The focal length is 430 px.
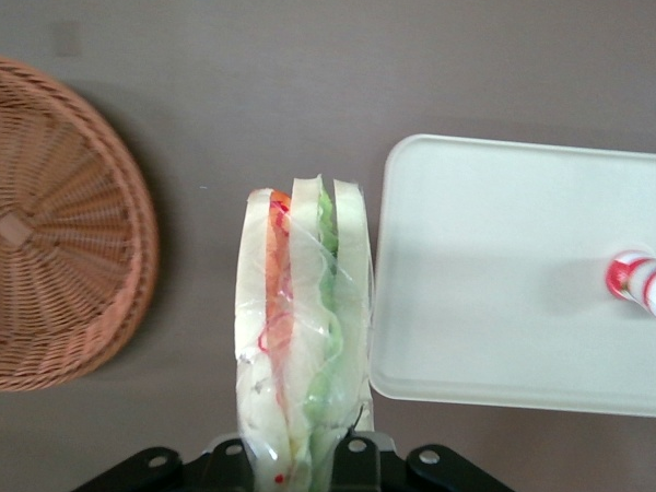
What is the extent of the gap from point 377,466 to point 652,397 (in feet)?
1.589

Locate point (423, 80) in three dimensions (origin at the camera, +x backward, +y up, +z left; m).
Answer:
(-0.386, 0.150, -0.087)

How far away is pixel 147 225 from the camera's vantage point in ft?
1.169

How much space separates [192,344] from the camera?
1.433ft

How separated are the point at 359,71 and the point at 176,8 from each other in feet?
0.558

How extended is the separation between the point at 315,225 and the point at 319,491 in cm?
9.0

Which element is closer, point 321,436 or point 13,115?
point 321,436

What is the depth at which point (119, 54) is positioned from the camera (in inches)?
15.25

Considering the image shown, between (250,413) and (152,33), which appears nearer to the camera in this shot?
(250,413)

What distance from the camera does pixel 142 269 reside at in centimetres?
36.2

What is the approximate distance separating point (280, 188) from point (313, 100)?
8.6cm

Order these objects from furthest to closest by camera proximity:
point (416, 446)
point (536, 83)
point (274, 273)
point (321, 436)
point (416, 446) > point (536, 83) > point (274, 273) > point (321, 436)

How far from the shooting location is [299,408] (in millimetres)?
123

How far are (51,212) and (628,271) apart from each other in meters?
0.539

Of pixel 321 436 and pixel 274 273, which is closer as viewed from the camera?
pixel 321 436

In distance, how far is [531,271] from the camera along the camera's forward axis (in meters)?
0.413

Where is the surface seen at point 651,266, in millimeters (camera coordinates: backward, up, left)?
(-367, -18, -286)

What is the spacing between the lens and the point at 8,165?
39.3cm

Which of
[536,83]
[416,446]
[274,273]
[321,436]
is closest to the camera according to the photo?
[321,436]

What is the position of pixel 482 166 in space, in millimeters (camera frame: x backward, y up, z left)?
(-395, 74, -145)

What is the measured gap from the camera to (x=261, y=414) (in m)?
0.122

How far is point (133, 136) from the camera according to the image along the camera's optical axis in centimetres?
39.9

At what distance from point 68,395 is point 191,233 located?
0.747 feet
